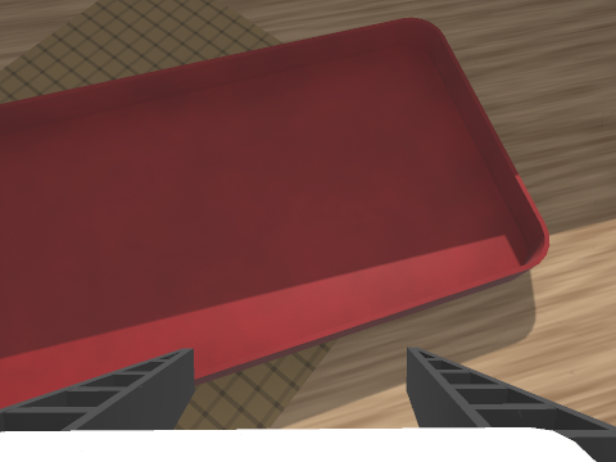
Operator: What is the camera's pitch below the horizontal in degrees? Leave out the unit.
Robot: 67
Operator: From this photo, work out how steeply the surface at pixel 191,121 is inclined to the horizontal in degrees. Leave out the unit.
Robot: 0
